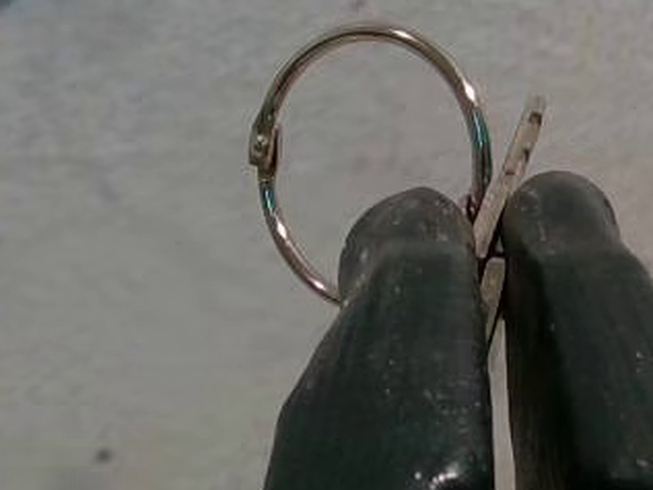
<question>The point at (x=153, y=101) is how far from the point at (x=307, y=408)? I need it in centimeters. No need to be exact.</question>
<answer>Roughly 13 centimeters.</answer>
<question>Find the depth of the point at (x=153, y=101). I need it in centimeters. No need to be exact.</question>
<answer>Roughly 19 centimeters.</answer>
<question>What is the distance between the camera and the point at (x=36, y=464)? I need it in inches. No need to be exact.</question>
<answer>Roughly 9 inches.</answer>
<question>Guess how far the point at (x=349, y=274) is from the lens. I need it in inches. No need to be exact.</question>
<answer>Roughly 3 inches.</answer>
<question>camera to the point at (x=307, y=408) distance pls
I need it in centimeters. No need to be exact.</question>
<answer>Roughly 6 centimeters.</answer>
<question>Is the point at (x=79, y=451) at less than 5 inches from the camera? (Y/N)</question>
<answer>N.</answer>
